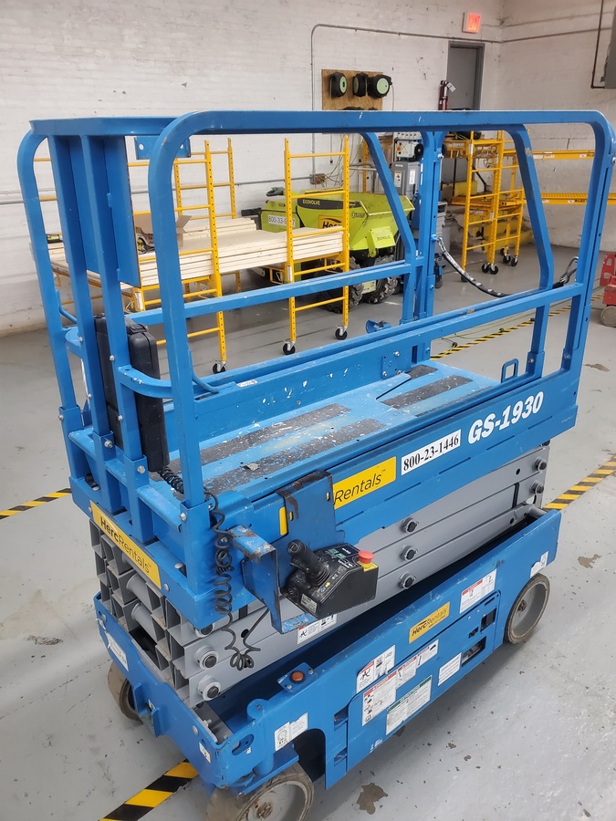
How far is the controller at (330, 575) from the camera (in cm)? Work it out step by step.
Opposite edges: (285, 583), (377, 583)
True size ≈ 21.9 cm
Size in pixels = 377 - 285 = 92 px
Focal length ≈ 620 px
Depth = focal length × true size / size in pixels = 620 × 21.9 / 92 = 147.6 cm
